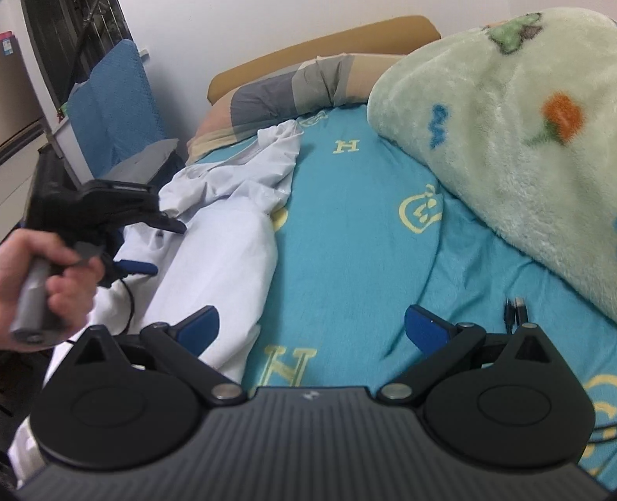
shallower of the spot at pixel (x=87, y=161) and the spot at pixel (x=96, y=392):
The spot at pixel (x=96, y=392).
sensor-to-teal bedsheet located at (x=346, y=239) distance:
28.4 cm.
the spot at pixel (x=247, y=106) distance from the spot at pixel (x=272, y=137):
25.5 cm.
